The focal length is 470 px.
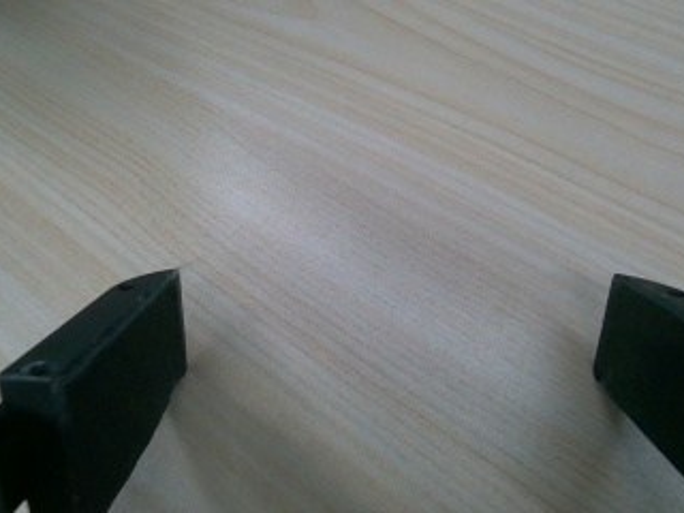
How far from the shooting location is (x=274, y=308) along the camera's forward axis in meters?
0.11

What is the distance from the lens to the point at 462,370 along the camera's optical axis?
0.10m

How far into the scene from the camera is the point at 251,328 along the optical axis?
105mm

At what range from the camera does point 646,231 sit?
4.57 inches

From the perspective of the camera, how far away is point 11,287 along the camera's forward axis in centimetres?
11.0

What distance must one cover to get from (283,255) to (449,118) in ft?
0.21

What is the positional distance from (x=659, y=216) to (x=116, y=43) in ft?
0.55

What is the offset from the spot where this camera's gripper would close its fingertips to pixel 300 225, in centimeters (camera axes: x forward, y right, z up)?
(0.5, -2.0, 1.4)

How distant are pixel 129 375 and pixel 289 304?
1.78 inches

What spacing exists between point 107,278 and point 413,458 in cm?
8.1

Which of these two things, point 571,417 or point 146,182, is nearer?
point 571,417

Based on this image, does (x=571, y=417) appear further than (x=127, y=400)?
Yes

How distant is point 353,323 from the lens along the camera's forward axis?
0.11m

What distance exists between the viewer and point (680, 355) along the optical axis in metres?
0.07

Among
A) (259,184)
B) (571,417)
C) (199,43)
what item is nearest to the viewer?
(571,417)

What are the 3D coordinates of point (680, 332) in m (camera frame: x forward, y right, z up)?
(0.066, 0.048, -0.011)

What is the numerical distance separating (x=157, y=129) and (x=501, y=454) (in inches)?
4.75

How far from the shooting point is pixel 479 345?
103 mm

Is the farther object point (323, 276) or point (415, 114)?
point (415, 114)

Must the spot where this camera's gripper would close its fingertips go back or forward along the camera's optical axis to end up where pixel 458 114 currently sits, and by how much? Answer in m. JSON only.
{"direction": "forward", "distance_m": 0.022}

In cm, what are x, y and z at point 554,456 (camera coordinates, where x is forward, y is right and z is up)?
(9.2, 4.3, -4.0)

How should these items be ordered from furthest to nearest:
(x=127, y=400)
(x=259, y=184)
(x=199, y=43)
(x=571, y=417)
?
(x=199, y=43) → (x=259, y=184) → (x=571, y=417) → (x=127, y=400)

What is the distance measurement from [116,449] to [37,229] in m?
0.08

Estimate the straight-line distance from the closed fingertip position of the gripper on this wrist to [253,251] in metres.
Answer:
0.03

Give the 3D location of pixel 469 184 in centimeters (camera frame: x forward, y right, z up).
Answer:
(12.3, 3.4, 1.9)

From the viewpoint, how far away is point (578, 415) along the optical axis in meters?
0.10

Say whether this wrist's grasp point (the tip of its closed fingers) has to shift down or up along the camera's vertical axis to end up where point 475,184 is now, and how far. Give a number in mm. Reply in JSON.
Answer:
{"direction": "up", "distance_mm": 25}
